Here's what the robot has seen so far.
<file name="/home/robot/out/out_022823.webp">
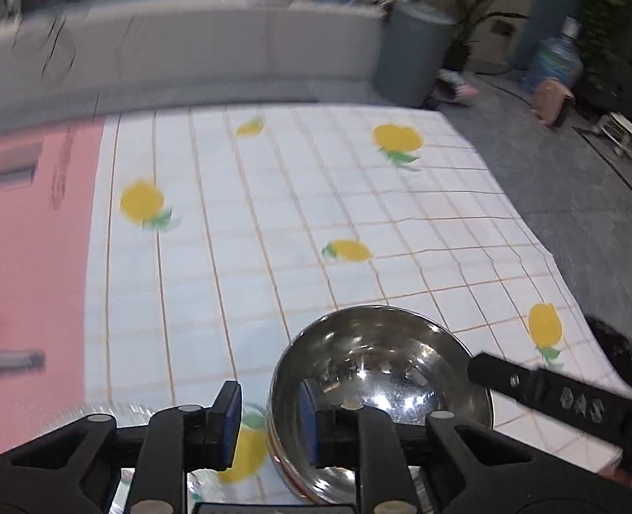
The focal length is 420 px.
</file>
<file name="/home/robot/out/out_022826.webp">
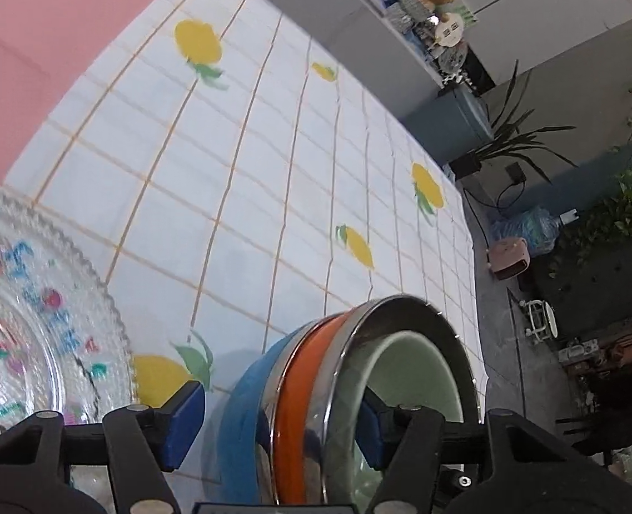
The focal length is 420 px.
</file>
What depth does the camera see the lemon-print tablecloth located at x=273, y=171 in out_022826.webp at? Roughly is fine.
approx. 0.30m
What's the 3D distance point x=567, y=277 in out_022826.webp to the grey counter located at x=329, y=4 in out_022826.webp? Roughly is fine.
approx. 2.07m
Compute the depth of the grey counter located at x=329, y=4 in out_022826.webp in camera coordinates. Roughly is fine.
approx. 1.24m
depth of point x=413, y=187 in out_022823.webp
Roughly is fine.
approx. 0.50m
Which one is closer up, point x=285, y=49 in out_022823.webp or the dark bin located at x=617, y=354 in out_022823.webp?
the dark bin located at x=617, y=354 in out_022823.webp
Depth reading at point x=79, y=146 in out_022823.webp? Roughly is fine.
approx. 0.45m
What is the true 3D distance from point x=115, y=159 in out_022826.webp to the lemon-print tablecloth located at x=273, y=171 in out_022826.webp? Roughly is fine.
approx. 0.13m
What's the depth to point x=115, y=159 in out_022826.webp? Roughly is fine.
approx. 0.20m
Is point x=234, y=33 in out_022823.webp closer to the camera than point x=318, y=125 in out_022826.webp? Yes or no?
no
